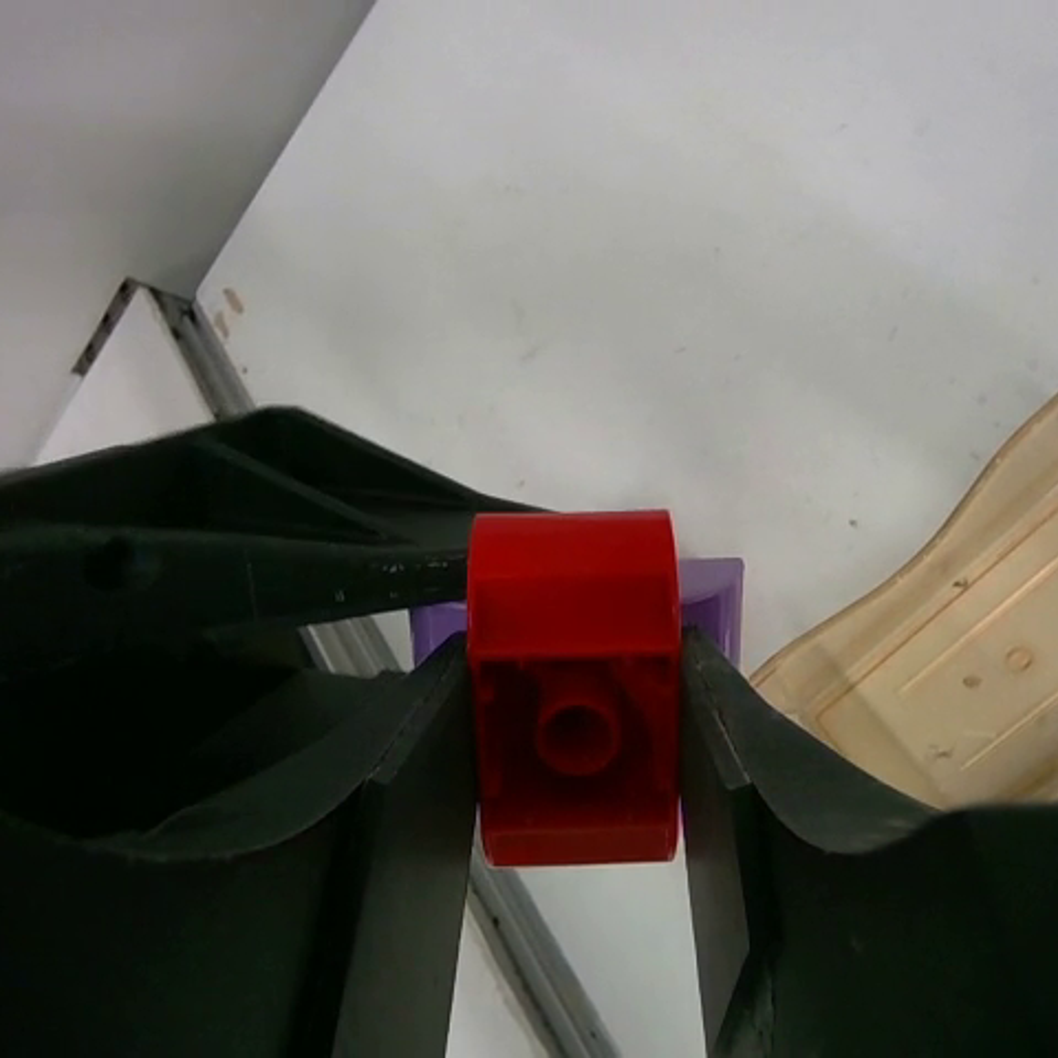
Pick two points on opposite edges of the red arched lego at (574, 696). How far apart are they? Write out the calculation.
Real span ~ 5.6 cm
Edge pixels: (572, 515), (577, 863)
Span in pixels = sqrt((577 - 572)**2 + (863 - 515)**2) = 348 px
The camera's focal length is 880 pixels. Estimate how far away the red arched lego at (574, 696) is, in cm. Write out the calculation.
Distance = focal length * real span / span in pixels = 880 * 5.6 / 348 = 14.2 cm
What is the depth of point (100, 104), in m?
0.569
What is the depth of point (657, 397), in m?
0.380
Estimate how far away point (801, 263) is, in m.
0.350
